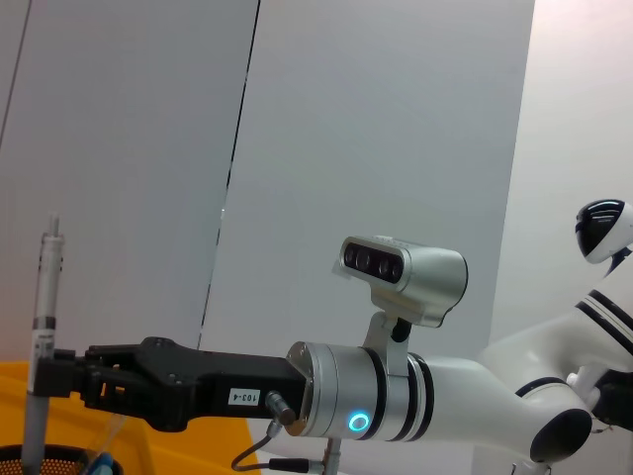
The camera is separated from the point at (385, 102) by 0.86 meters.
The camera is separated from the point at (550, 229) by 2.29 meters.
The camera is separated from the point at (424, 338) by 0.80 meters.
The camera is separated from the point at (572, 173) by 2.29 meters.
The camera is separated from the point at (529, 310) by 2.28 meters.
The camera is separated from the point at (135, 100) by 0.68 meters.
